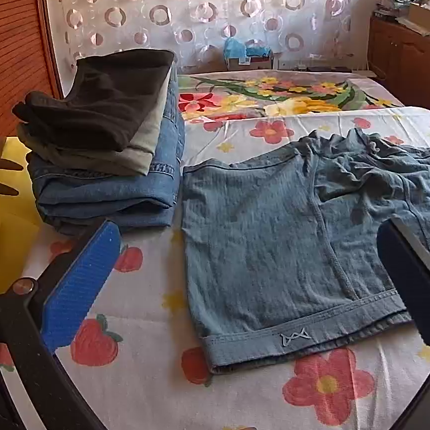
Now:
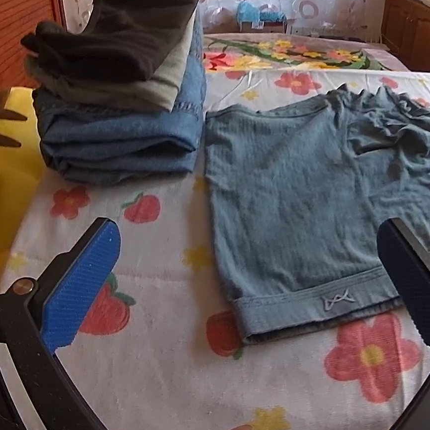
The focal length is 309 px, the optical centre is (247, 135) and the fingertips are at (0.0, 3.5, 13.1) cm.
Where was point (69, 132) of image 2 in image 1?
[60, 195]
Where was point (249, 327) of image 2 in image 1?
[215, 360]
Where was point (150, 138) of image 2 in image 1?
[130, 200]
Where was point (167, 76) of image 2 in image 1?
[141, 143]
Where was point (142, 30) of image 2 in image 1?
[119, 98]
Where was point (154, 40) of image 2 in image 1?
[129, 109]
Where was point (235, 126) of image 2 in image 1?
[209, 180]
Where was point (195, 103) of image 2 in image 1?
[169, 164]
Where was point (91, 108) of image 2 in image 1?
[79, 172]
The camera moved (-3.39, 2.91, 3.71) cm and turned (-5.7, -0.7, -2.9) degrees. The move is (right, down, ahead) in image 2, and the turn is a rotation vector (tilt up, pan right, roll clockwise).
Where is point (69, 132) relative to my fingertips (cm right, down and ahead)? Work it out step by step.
Same point in image 1: (60, 195)
Lens distortion: too large to triangulate
Depth by eye ≈ 26.5 cm
Right of the camera ≈ -17.4 cm
Down from the camera ≈ -0.4 cm
Offset = (right, down, depth) - fingertips = (-17.4, -0.4, 26.5) - (0.0, 3.5, 13.1) = (-17.4, -3.9, 13.4) cm
Is that point where the fingertips would close? no
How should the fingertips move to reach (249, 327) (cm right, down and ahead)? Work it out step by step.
Same point in image 1: (215, 360)
Lens distortion: too large to triangulate
Depth by eye ≈ 18.5 cm
Right of the camera ≈ 0.2 cm
Down from the camera ≈ 13.3 cm
Offset = (right, down, depth) - fingertips = (0.2, 13.3, 18.5) - (0.0, 3.5, 13.1) = (0.2, 9.8, 5.4) cm
Is that point where the fingertips would close? no
